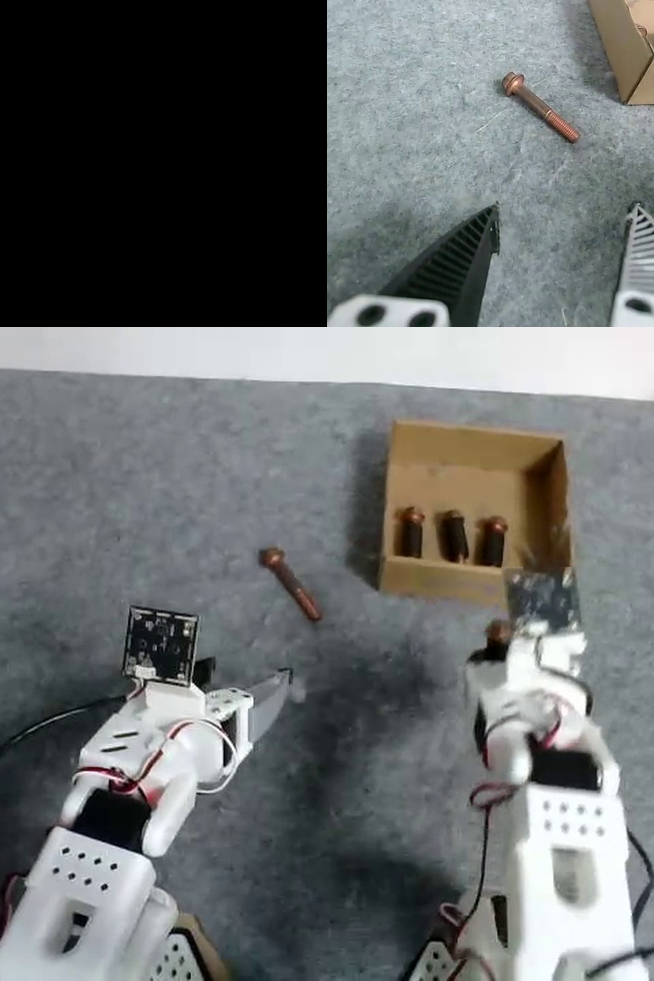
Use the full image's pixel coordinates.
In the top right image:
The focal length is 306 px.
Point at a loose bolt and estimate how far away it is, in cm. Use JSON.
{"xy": [540, 107], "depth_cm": 24.0}
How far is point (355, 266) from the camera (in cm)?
17.7
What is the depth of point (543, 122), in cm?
24.3
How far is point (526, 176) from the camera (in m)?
0.216
